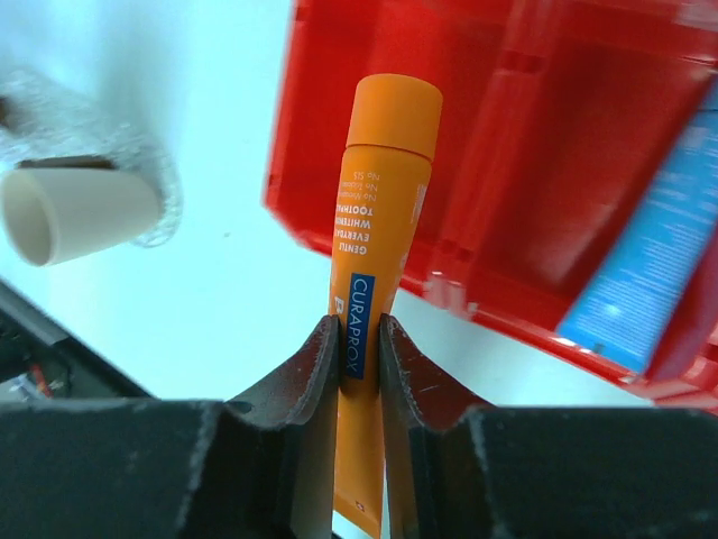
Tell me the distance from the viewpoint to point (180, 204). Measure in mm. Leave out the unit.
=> 411
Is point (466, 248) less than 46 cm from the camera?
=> Yes
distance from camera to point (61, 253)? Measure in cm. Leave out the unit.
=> 33.8
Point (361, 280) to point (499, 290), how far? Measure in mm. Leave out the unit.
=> 159
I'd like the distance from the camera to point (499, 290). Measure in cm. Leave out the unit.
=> 26.8
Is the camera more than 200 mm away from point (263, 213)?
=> Yes
